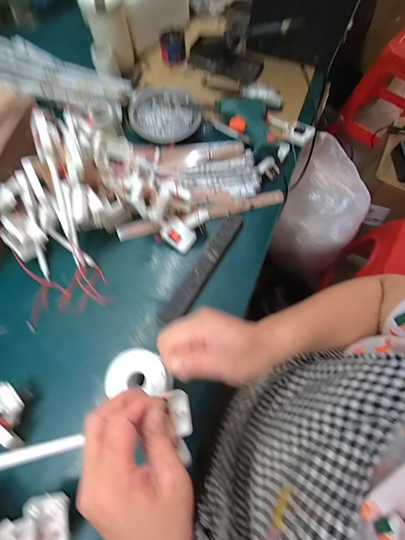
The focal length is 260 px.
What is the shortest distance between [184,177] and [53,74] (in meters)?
0.338

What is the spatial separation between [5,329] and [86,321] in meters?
0.114

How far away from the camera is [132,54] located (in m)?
0.534

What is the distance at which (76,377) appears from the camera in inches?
13.92

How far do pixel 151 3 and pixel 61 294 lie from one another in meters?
0.546

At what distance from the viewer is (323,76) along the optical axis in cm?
51.9

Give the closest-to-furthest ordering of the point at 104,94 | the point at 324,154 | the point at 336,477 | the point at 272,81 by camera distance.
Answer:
the point at 336,477
the point at 104,94
the point at 272,81
the point at 324,154

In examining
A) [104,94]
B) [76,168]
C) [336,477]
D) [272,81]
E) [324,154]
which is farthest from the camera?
[324,154]

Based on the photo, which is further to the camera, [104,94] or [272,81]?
[272,81]

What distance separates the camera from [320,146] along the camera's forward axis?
0.677 meters

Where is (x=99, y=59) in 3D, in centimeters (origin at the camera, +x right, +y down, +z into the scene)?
(-19.2, -39.2, 48.8)

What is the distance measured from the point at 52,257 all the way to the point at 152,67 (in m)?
0.446

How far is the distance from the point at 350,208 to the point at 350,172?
0.414ft

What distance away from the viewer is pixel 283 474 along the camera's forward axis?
266 mm

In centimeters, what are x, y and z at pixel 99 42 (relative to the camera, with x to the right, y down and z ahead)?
(-18.7, -41.3, 47.6)

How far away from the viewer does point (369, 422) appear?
0.210 meters

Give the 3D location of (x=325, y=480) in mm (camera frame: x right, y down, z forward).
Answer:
(99, 170, 212)

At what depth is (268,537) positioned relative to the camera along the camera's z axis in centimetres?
22.4

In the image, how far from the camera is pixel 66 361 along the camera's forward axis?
36.3 cm

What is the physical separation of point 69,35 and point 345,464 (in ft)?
2.802

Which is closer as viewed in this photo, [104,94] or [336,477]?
[336,477]

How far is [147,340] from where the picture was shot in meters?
0.373

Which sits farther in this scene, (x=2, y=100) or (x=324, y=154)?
(x=324, y=154)
